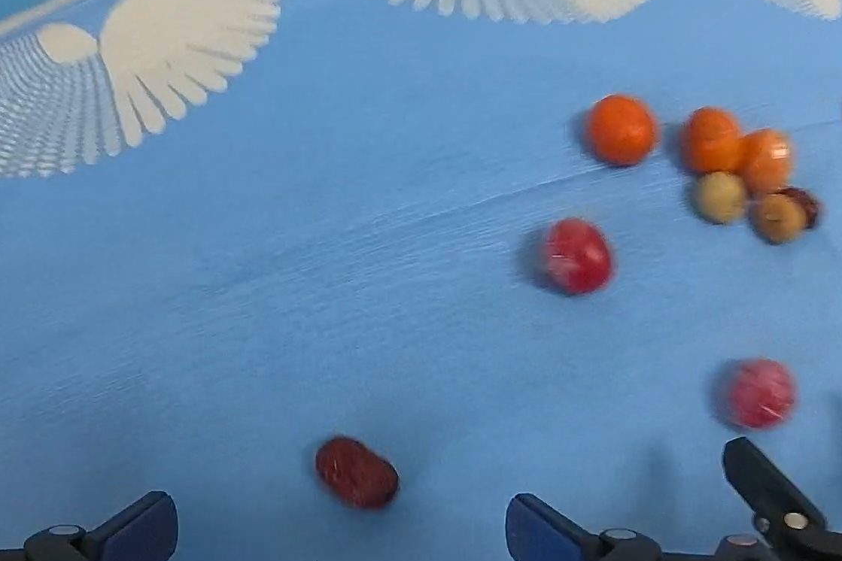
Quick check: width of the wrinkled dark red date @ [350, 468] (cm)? 2.1 cm
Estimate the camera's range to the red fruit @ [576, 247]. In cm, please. 20.9 cm
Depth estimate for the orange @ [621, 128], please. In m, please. 0.227 m
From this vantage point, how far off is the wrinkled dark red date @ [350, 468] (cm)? 20.1 cm
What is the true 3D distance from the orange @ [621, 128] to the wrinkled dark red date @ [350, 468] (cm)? 20.1 cm
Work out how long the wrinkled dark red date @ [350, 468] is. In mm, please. 33 mm
